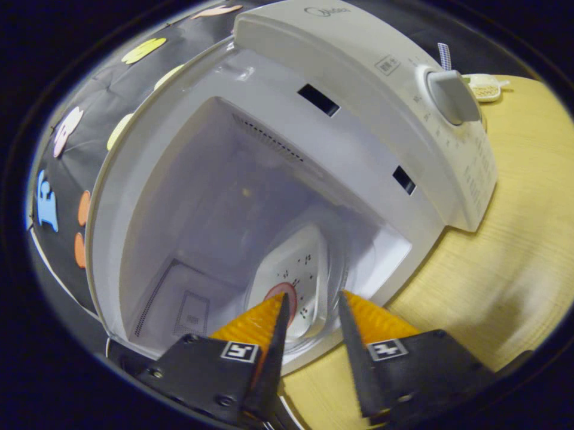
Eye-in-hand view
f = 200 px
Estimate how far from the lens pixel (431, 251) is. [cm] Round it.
15 cm
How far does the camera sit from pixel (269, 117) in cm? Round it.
8 cm
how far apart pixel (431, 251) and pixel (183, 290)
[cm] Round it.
43 cm
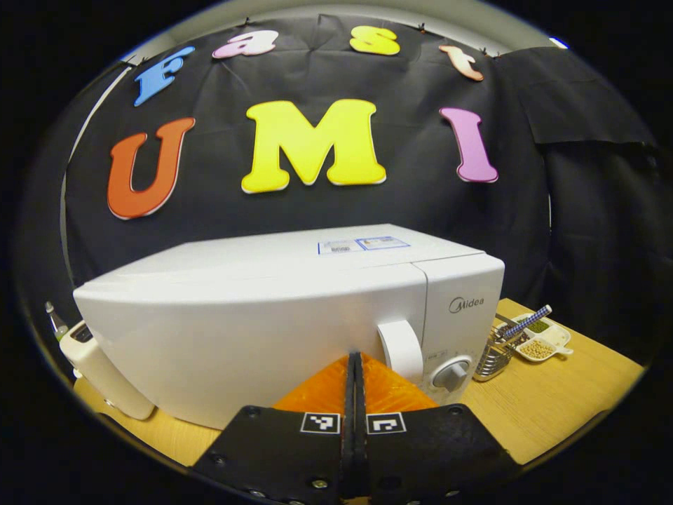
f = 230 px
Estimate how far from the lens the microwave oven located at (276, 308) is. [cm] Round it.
12 cm
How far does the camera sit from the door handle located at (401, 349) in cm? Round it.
11 cm
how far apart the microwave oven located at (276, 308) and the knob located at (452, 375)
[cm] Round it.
14 cm
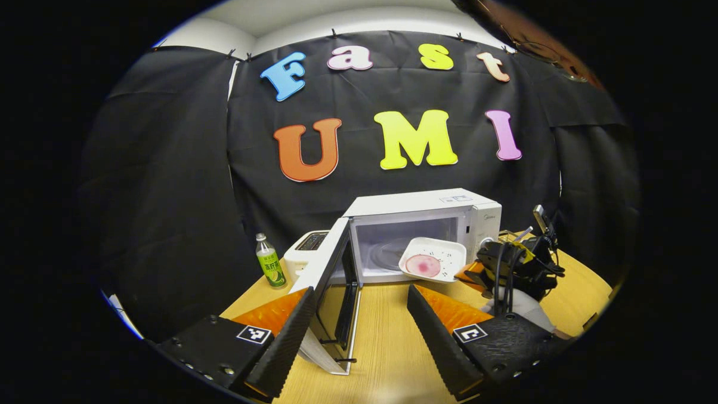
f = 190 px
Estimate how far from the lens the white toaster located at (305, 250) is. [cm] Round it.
45 cm
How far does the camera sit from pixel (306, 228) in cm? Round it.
80 cm
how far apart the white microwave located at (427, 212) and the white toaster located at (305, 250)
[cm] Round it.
32 cm
